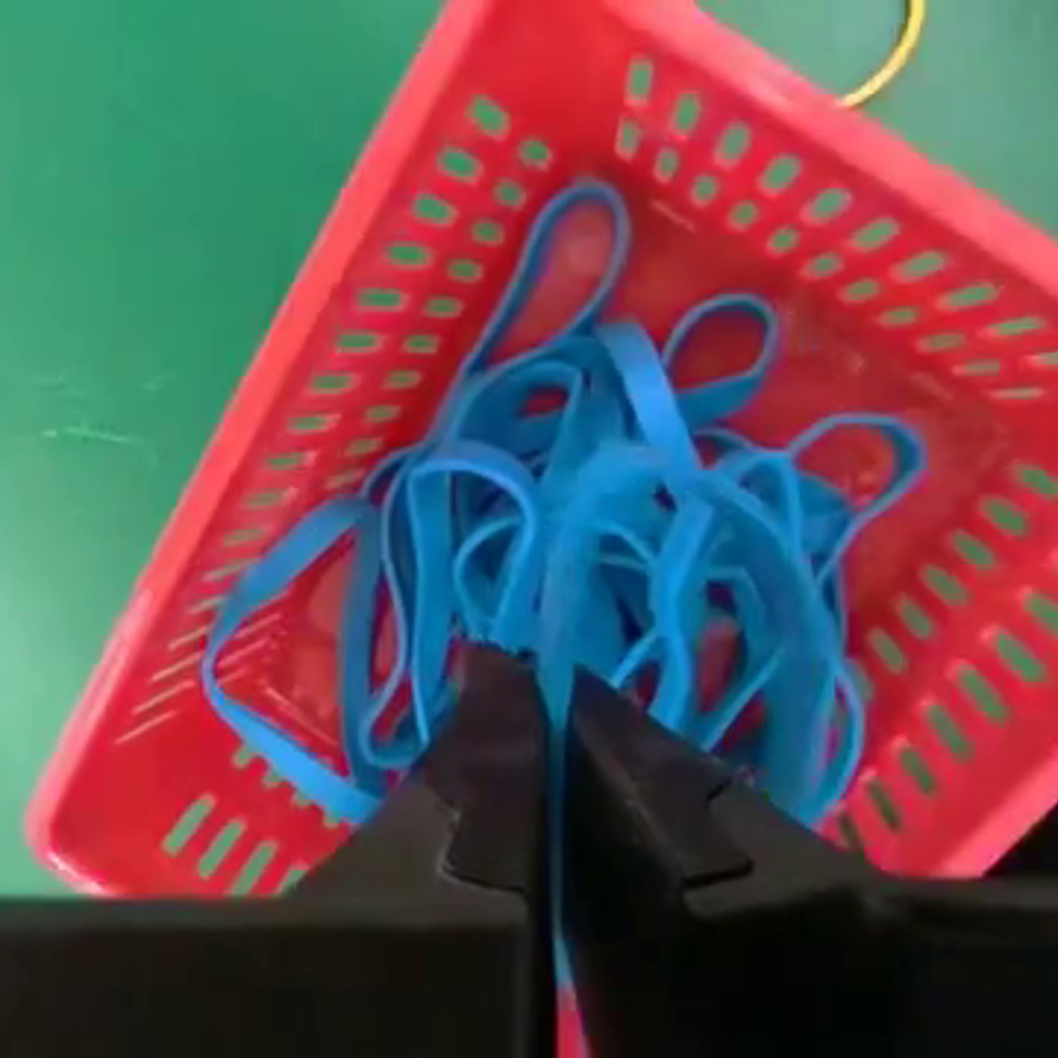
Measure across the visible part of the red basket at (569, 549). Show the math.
Physical size ≈ 11.5 cm
Edges: (250, 368), (1040, 817)
Apparent size = √((1040 − 250)² + (817 − 368)²) = 909 px
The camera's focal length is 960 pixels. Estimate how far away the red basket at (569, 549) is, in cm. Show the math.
Distance = focal length × physical size ÷ apparent size = 960 × 11.5 ÷ 909 = 12.1 cm
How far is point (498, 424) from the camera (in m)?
0.16
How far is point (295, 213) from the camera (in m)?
0.17
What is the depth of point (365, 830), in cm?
6.6
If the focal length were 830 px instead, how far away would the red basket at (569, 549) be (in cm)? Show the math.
Distance = focal length × physical size ÷ apparent size = 830 × 11.5 ÷ 909 = 10.5 cm
